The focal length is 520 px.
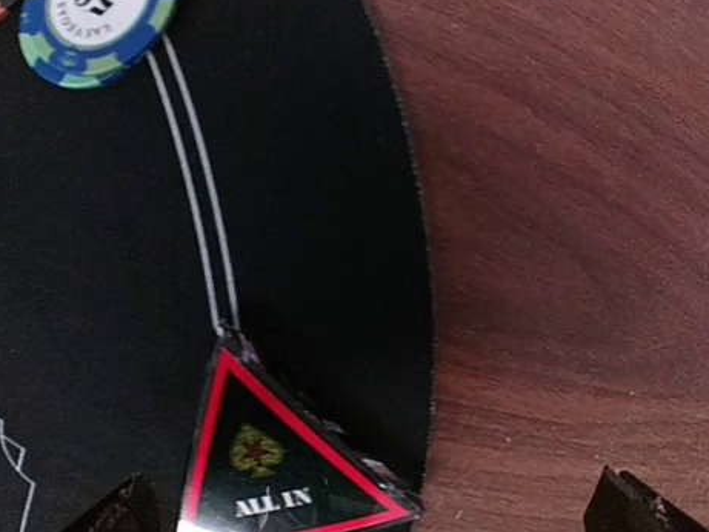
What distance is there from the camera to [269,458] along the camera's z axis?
114 millimetres

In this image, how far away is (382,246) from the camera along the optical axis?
120 mm

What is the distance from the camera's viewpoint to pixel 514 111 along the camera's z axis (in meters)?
0.121

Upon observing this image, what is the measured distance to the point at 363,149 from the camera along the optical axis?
0.117m

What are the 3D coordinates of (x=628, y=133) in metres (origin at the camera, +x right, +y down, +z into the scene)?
(0.074, -0.035, 0.125)

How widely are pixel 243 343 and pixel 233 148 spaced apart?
45mm

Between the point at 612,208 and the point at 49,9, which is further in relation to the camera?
the point at 612,208

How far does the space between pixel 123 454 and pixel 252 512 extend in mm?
37

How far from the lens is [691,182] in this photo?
12.8cm

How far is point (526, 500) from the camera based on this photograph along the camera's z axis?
0.442 ft

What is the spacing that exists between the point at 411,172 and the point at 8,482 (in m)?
0.141

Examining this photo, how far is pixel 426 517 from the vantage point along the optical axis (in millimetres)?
133

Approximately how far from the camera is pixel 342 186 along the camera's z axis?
0.118 meters

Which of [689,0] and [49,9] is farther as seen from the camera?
[689,0]

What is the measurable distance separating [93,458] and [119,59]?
0.101 metres

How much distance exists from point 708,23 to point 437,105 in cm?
9.6

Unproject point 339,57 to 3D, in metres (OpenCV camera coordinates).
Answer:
(-0.004, -0.048, 0.114)

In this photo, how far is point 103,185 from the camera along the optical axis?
0.372 feet

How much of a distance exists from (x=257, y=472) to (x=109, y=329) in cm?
4.9

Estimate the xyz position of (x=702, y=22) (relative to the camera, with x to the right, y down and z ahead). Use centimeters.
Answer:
(10.7, -7.3, 12.3)
